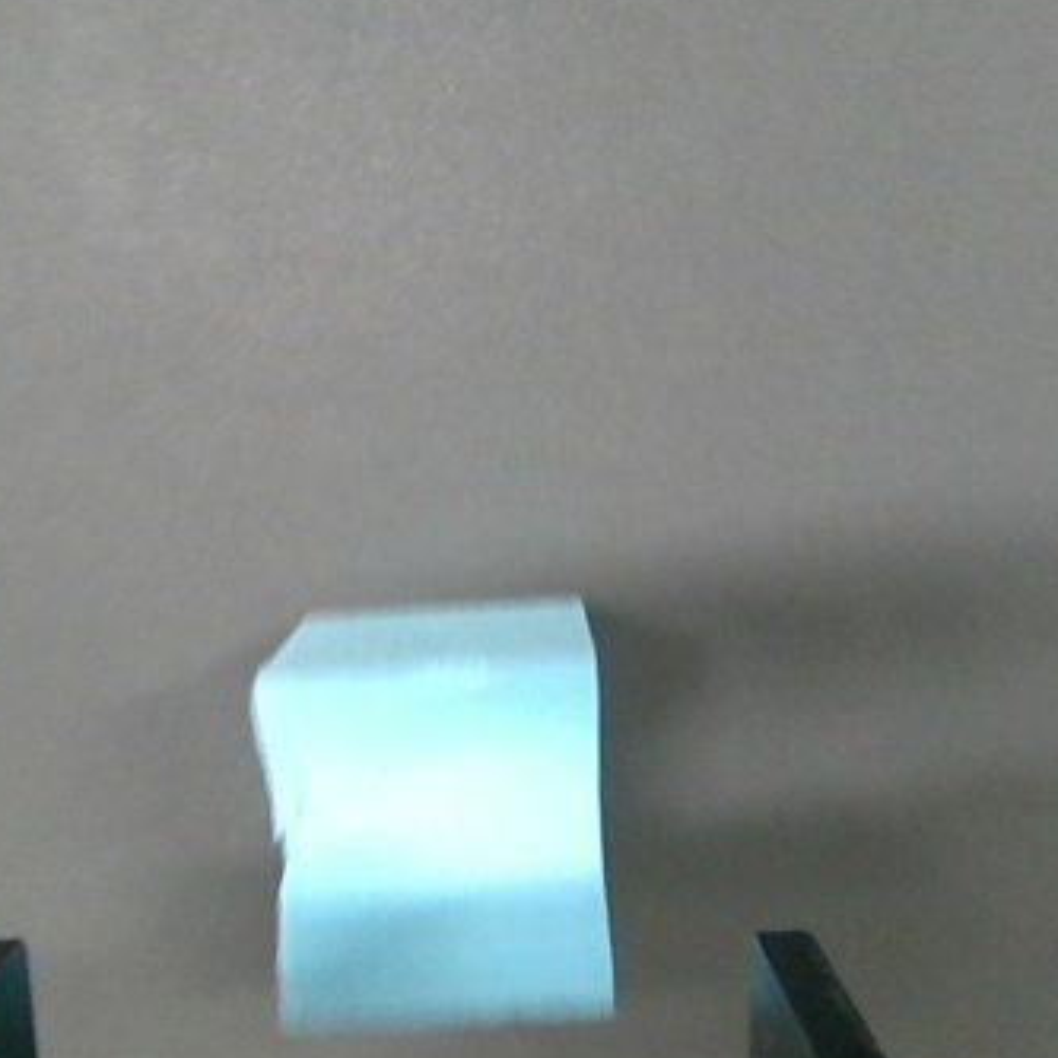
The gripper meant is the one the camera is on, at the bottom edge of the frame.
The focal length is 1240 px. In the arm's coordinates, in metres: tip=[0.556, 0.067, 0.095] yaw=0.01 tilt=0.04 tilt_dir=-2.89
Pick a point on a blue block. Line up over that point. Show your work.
Blue block: pixel (440, 818)
Going straight down, the gripper lands at: (422, 892)
Offset right in the picture ≈ 0.003 m
Offset up in the picture ≈ 0.013 m
Picture right, in the arm's axes = (cos(yaw), sin(yaw)) = (cos(0.01), sin(0.01)) = (1.000, 0.010)
Picture up, in the arm's axes = (-sin(yaw), cos(yaw)) = (-0.010, 1.000)
Move = offset right · picture right + offset up · picture up = 0.003 · (1.000, 0.010) + 0.013 · (-0.010, 1.000) = (0.003, 0.013) m
Target = tip + move = (0.556, 0.067) + (0.003, 0.013) = (0.559, 0.080) m
Length of the move = √(0.003² + 0.013²) = 0.013 m
Lined up before the move (within 0.02 m)? 0.013 < 0.02, so yes
